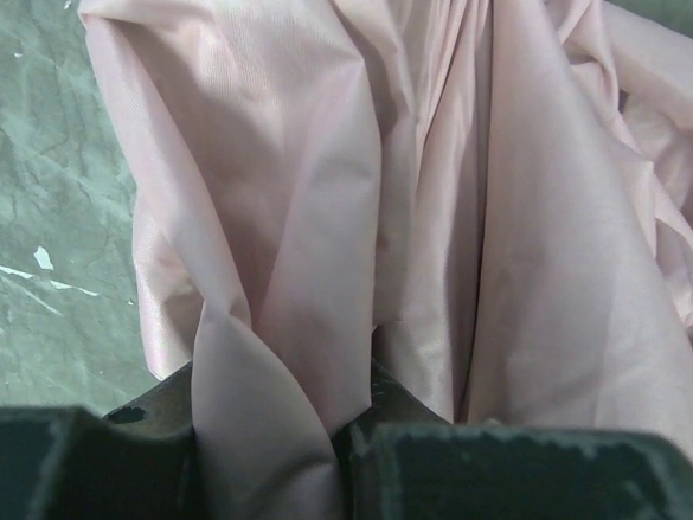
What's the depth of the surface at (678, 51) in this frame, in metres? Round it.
0.12m
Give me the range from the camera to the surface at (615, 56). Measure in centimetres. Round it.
12cm
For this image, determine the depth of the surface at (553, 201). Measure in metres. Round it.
0.11m
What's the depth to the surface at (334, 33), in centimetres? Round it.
10cm
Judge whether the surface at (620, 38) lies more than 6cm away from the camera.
Yes
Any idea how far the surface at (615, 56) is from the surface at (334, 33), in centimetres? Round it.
7cm
